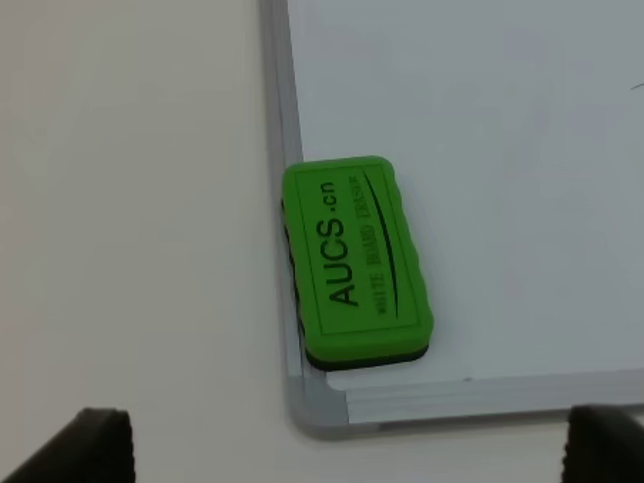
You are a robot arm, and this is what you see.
Q1. Which has the larger distance to the camera, the eraser at 355,258 or point 128,27?
A1. The farther one is point 128,27.

Q2. Can you tell how far point 131,476 is from the camera? A rough figure will do.
A2. It's about 5 inches away.

Q3. What's the straight distance from point 128,27 over to the eraser at 355,258? A rough figure will do.
A3. 9 inches or so.

